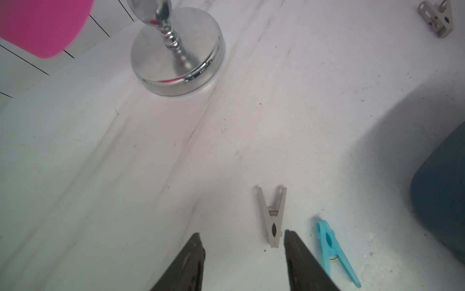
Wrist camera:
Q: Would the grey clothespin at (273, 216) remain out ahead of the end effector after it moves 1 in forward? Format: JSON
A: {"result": true}
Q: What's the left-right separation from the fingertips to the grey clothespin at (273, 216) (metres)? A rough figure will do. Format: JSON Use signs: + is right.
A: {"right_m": 0.04}
